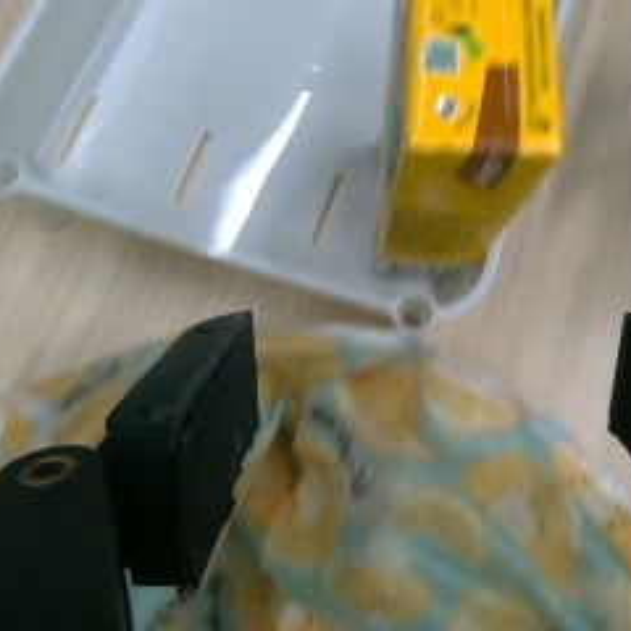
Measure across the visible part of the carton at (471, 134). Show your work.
True size ~ 4.1 cm
Opposite edges: (398, 134), (561, 134)
Size in pixels = 561 - 398 = 163 px
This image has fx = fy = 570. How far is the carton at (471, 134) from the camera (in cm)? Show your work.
Distance = focal length * true size / size in pixels = 570 * 4.1 / 163 = 14.3 cm
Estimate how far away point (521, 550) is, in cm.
17.4
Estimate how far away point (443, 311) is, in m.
0.224
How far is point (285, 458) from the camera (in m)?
0.199
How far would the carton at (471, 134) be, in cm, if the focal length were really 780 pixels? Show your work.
Distance = focal length * true size / size in pixels = 780 * 4.1 / 163 = 19.6 cm
